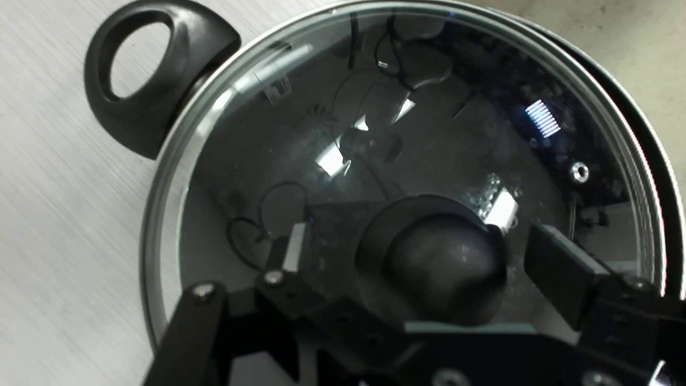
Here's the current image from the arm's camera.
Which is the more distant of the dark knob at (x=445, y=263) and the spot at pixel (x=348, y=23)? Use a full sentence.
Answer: Between the dark knob at (x=445, y=263) and the spot at pixel (x=348, y=23), the more distant from the lens is the spot at pixel (x=348, y=23).
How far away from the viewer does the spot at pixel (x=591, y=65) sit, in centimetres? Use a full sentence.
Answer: The picture puts the spot at pixel (x=591, y=65) at a depth of 18.8cm.
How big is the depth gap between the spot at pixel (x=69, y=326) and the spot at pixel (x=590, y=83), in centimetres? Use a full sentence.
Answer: The range offset of the spot at pixel (x=69, y=326) beyond the spot at pixel (x=590, y=83) is 11.2cm.
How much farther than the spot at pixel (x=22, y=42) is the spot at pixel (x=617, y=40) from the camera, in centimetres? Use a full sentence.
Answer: The depth gap between the spot at pixel (x=22, y=42) and the farther spot at pixel (x=617, y=40) is 85.8cm.
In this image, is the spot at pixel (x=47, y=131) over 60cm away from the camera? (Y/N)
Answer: N
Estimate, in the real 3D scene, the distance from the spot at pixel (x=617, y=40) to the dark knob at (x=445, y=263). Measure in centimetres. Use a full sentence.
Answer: The estimated distance from the dark knob at (x=445, y=263) to the spot at pixel (x=617, y=40) is 136.0cm.
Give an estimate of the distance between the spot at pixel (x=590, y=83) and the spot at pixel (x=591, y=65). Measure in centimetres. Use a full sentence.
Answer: The 3D distance between the spot at pixel (x=590, y=83) and the spot at pixel (x=591, y=65) comes to 0.9cm.
